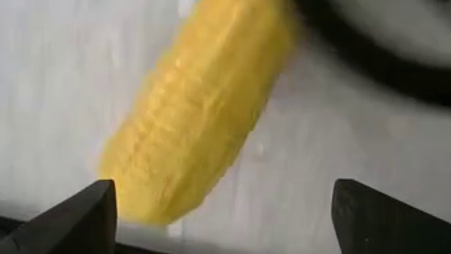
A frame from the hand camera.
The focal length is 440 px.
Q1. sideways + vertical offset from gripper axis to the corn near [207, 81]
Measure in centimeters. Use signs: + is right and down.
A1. [-0.3, -2.2]

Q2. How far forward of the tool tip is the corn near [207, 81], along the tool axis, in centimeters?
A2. 3.4

